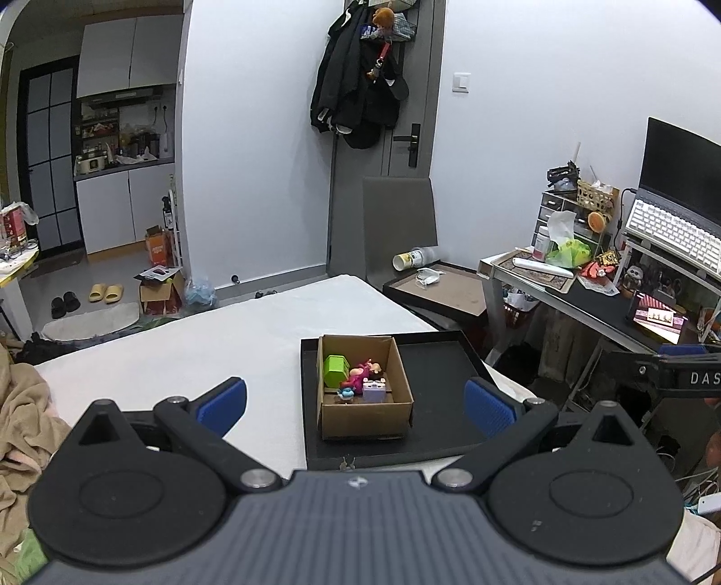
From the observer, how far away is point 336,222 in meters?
2.097

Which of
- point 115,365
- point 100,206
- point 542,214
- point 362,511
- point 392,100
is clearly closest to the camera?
point 362,511

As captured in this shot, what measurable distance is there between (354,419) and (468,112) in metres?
1.226

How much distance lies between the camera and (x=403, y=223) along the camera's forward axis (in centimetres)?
132.5

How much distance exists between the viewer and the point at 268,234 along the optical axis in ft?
6.341

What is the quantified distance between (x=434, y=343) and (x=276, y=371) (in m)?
0.400

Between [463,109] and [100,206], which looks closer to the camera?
[463,109]

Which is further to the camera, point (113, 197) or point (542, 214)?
point (113, 197)

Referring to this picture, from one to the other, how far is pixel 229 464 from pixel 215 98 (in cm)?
183.0

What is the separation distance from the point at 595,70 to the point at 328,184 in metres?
1.646

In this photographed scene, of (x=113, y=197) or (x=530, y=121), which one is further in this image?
(x=113, y=197)

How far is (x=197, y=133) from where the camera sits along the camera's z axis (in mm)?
1410

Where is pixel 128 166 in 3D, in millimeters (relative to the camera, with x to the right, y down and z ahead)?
(-1874, -1113, 2124)

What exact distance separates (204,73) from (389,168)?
42.87 inches

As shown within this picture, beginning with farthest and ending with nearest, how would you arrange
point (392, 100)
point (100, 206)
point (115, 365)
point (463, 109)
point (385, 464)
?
point (100, 206), point (392, 100), point (463, 109), point (115, 365), point (385, 464)

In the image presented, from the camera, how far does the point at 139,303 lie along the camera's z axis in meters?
1.692

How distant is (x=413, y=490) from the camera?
56 mm

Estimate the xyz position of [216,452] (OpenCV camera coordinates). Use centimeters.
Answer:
(-3.2, 3.4, 6.6)

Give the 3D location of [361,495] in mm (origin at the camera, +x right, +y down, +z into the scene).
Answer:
(1, 36, 55)

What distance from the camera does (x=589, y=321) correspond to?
58.9 cm

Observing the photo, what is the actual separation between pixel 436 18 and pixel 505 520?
66.88 inches

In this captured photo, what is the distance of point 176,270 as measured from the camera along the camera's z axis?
5.721 feet

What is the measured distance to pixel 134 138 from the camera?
224.7 centimetres
